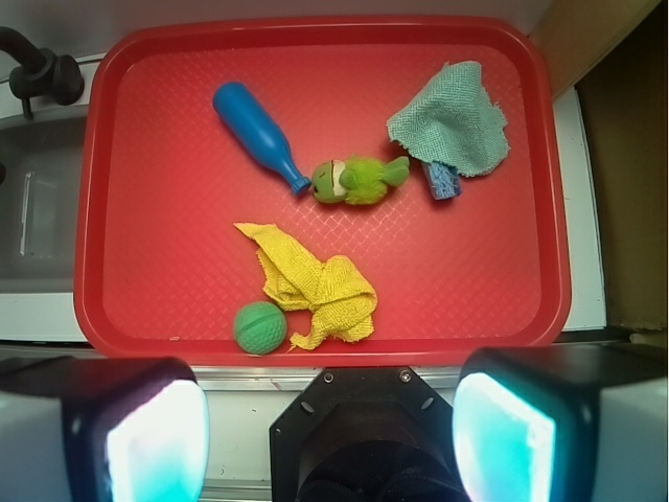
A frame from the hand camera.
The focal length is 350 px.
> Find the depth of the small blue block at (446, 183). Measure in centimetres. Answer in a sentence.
The small blue block at (446, 183) appears at a camera distance of 28.7 centimetres.
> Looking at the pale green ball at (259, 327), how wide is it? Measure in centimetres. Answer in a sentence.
Width-wise, the pale green ball at (259, 327) comes in at 4.1 centimetres.
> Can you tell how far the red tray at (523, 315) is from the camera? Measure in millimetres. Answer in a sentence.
The red tray at (523, 315) appears at a camera distance of 289 millimetres.
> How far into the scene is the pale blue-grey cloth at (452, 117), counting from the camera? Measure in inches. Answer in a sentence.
The z-distance from the camera to the pale blue-grey cloth at (452, 117) is 10.9 inches.
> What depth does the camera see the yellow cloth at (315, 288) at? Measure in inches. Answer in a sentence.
Relative to the camera, the yellow cloth at (315, 288) sits at a depth of 10.5 inches.
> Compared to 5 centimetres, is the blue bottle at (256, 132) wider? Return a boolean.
false
